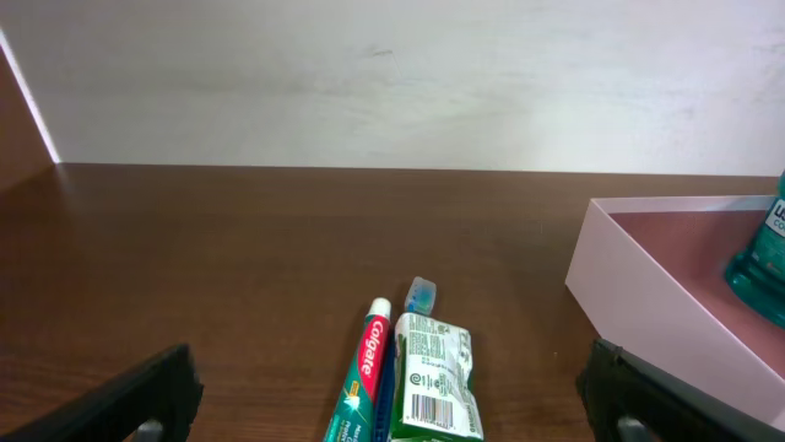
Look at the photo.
[request] gripper has to go left to reach the box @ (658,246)?
[A] Yes
[B] No
[reply] B
[request] Left or right of the gripper: the blue Listerine bottle?
[A] left
[B] right
[reply] B
[request] How much more forward travel do the fingers need to be level with the box?
[A] 142 mm
[B] 250 mm
[reply] B
[request] How far does the arm still need to advance before the fingertips are even with the blue Listerine bottle?
[A] 111 mm
[B] 225 mm
[reply] B
